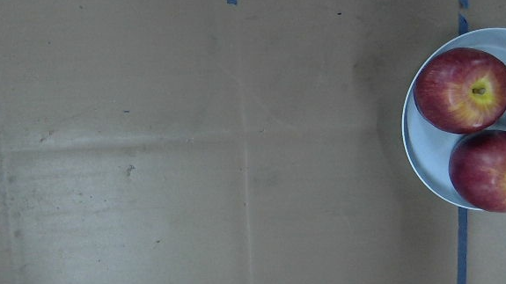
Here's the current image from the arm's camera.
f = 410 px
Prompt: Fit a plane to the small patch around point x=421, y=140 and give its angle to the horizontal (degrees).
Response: Roughly 5 deg.

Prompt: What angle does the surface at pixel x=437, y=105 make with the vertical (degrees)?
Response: Roughly 25 deg.

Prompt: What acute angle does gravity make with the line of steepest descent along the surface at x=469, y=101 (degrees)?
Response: Roughly 86 deg.

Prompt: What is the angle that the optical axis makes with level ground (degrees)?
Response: Roughly 84 deg.

